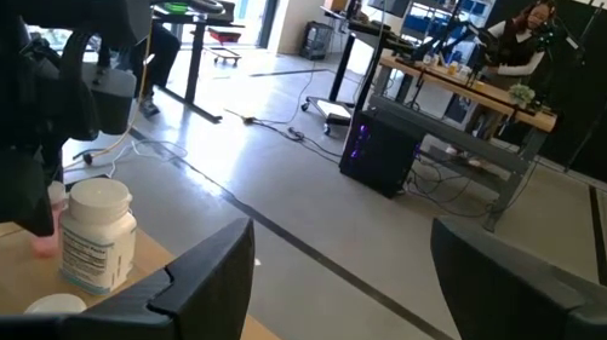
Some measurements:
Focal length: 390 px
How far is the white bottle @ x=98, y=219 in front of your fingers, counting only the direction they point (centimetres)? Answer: 15.3
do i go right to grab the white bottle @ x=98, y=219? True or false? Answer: false
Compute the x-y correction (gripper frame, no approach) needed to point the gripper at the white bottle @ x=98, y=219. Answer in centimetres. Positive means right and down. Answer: [-16.5, 8.0]
